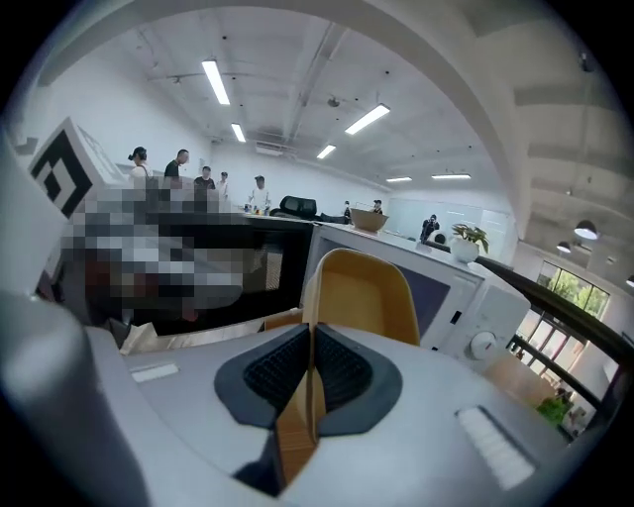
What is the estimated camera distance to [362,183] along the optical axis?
225.52 inches

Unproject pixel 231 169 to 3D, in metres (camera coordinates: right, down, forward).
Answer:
(-2.940, -2.810, 4.418)

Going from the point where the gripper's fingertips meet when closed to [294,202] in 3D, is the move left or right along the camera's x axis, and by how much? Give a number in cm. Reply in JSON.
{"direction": "left", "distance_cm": 19.0}

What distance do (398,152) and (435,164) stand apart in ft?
4.535

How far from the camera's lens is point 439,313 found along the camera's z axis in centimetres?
19.6

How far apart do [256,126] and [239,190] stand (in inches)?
85.79

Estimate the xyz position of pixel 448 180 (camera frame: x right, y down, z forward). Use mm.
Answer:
(4481, -2365, 3787)

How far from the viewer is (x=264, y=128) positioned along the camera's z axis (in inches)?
144.21

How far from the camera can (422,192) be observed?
15.190ft

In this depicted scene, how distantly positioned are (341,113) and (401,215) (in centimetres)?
422.2

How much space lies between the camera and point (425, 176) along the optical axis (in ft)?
14.708

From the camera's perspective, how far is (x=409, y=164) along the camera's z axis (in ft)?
14.455

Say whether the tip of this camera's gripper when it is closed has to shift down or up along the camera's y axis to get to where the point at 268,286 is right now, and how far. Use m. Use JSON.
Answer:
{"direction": "down", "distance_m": 0.032}

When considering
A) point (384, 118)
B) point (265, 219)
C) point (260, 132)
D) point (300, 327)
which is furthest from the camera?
point (260, 132)

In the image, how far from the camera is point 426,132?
2517 millimetres

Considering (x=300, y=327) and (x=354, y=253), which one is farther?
(x=354, y=253)

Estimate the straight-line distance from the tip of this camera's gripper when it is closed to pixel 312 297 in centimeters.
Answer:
1.8

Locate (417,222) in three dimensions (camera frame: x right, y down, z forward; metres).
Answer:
(3.715, -1.031, 4.793)

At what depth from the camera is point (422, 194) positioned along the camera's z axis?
15.219 ft

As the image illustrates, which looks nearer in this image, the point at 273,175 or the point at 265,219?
the point at 265,219

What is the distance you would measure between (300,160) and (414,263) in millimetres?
5743

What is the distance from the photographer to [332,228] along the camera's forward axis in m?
0.318

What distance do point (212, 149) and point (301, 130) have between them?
127.21 inches

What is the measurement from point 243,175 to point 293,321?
5.627 m

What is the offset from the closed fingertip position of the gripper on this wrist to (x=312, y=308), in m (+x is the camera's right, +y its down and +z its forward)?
(0.004, -0.008, 0.004)

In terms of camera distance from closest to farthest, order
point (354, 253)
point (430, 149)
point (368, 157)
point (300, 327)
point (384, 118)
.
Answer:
point (300, 327) → point (354, 253) → point (384, 118) → point (430, 149) → point (368, 157)
